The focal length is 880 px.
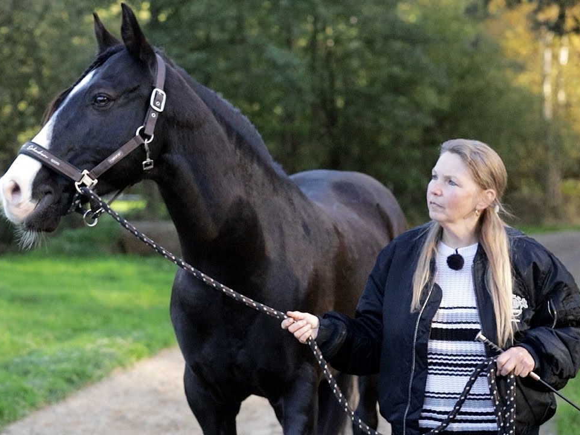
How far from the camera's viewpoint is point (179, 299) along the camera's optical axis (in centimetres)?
355

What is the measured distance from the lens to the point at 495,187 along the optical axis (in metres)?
2.89

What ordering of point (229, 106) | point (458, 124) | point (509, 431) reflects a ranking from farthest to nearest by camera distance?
point (458, 124)
point (229, 106)
point (509, 431)

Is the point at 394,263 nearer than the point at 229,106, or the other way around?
the point at 394,263

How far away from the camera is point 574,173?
33.8 m

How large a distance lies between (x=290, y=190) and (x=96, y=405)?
10.9ft

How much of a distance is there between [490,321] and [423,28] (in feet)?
64.1

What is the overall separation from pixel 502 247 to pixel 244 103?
53.5 feet

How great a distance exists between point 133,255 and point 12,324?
8034mm

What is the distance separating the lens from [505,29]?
33155 millimetres

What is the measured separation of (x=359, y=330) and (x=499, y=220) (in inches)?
23.9

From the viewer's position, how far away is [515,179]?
102ft

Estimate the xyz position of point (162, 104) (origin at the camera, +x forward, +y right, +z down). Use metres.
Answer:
(3.16, -0.46, -0.40)

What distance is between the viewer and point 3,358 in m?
7.68

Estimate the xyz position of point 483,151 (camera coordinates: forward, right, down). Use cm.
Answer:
(288, 62, -21)

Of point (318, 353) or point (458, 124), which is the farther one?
point (458, 124)

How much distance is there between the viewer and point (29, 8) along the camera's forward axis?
18175mm

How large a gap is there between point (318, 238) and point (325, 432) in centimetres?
119

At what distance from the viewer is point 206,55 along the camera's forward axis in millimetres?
17542

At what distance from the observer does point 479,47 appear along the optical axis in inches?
939

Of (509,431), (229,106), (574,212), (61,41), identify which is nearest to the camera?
(509,431)

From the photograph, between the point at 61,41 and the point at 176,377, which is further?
the point at 61,41

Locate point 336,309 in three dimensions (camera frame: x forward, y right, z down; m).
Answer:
(4.07, 0.21, 0.42)
